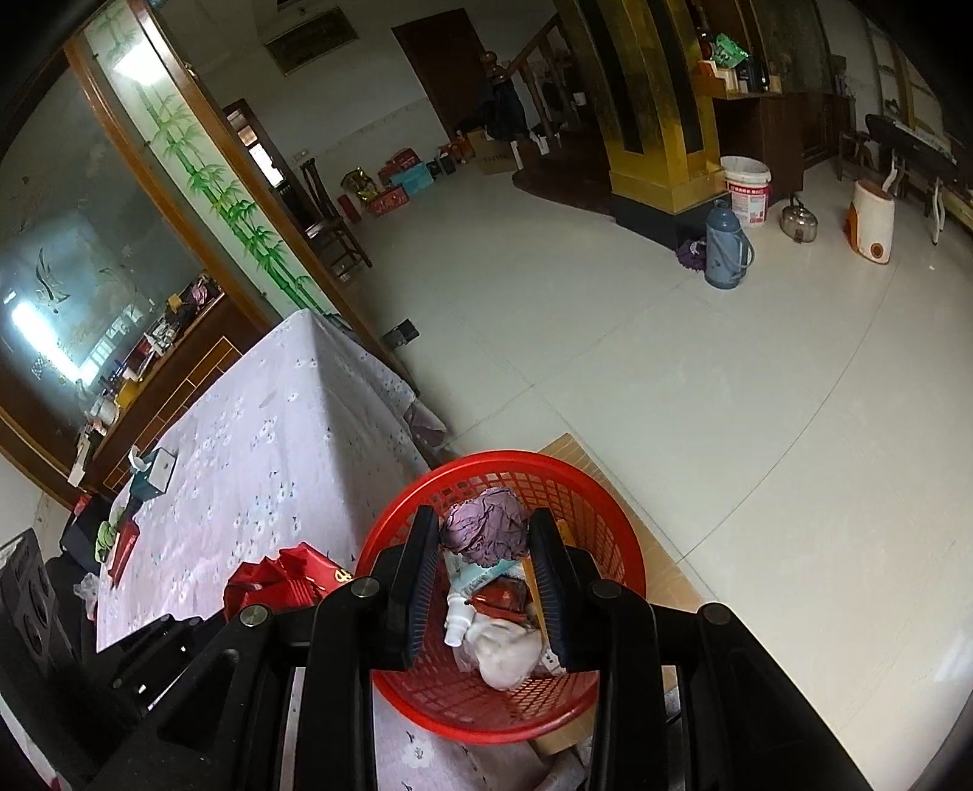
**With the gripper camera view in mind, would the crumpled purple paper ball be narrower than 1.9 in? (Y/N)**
Y

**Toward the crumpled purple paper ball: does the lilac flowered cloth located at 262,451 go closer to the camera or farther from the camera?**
Closer

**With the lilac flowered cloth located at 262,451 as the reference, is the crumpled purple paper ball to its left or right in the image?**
Right

